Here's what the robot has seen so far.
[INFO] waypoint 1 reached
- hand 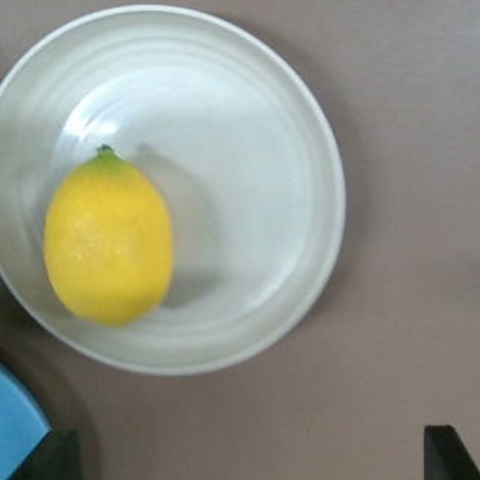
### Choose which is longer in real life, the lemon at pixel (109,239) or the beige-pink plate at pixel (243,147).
beige-pink plate

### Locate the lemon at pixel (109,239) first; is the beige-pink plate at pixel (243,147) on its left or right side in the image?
right

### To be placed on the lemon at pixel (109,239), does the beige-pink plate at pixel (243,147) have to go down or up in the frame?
down

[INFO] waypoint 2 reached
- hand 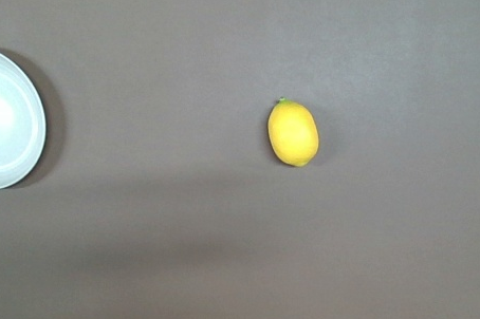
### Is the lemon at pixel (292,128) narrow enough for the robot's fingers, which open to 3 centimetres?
No

